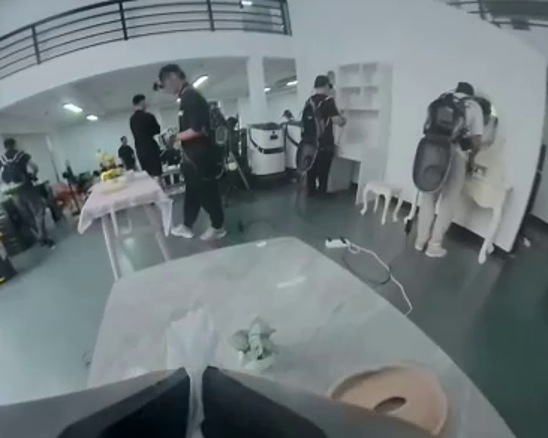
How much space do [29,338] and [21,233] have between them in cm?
226.7

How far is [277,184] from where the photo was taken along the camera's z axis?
14.043ft

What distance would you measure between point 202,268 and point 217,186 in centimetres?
161.2

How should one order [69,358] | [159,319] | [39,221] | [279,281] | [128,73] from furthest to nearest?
1. [128,73]
2. [39,221]
3. [69,358]
4. [279,281]
5. [159,319]

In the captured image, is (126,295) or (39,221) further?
(39,221)

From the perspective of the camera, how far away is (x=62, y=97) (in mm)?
2779

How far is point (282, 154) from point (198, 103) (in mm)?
2477

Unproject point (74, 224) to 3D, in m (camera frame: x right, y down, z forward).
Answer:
(-3.358, -0.014, 2.873)

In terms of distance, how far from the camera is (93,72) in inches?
98.25

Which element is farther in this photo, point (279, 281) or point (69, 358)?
point (69, 358)

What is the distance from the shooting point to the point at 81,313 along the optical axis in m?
1.239

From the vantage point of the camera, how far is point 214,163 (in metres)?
1.993

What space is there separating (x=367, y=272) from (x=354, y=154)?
6.395 feet

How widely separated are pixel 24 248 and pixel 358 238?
4467mm

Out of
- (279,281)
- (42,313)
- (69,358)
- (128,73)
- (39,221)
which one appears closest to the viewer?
(279,281)

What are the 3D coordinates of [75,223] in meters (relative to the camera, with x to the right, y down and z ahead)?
(-3.362, -0.040, 2.914)

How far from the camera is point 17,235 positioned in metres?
1.838

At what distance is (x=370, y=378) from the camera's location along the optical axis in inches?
14.04

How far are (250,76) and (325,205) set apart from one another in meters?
2.696

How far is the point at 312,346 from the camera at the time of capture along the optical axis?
427 mm

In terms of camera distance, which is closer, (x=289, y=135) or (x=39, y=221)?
(x=39, y=221)

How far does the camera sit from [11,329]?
0.849 m

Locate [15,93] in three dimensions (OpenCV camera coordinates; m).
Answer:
(-3.661, -2.237, 1.837)
